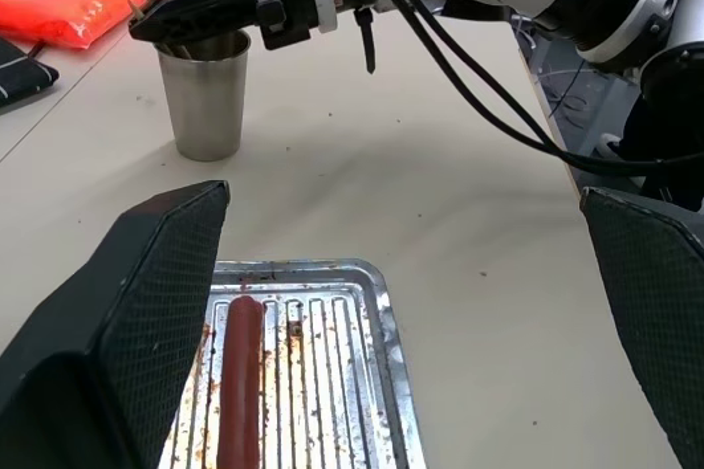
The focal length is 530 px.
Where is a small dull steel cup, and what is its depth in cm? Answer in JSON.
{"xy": [203, 94], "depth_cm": 33.2}
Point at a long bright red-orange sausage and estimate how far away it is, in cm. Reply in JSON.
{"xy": [236, 387], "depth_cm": 23.0}
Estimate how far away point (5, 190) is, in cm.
32.3
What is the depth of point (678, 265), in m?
0.072
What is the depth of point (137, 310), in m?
0.064
